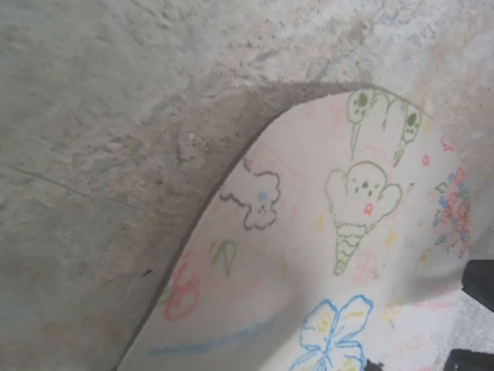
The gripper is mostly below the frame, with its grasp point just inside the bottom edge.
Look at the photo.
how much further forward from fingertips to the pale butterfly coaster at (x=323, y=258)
~2.8 cm
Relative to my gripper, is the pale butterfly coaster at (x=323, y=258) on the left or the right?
right
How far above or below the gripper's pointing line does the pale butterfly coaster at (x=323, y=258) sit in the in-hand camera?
1.7 cm up
